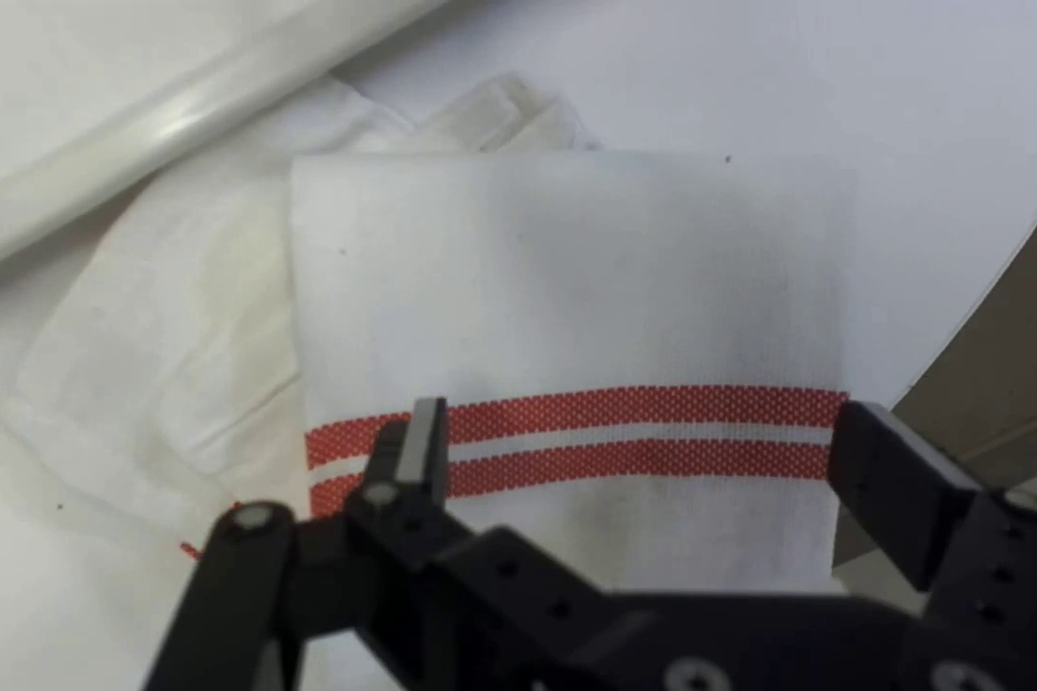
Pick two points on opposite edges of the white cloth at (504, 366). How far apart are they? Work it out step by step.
Real size: about 15.4 cm
Edge pixels: (298, 360), (839, 377)
Size in the image = sqrt((839 - 298)^2 + (377 - 360)^2) = 541 px
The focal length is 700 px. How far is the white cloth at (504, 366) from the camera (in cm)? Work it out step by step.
Depth = focal length * real size / size in the image = 700 * 15.4 / 541 = 19.9 cm
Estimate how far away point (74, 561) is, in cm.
21.6
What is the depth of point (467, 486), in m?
0.20
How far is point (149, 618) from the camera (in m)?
0.22
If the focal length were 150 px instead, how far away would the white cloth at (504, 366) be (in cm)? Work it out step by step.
Depth = focal length * real size / size in the image = 150 * 15.4 / 541 = 4.3 cm
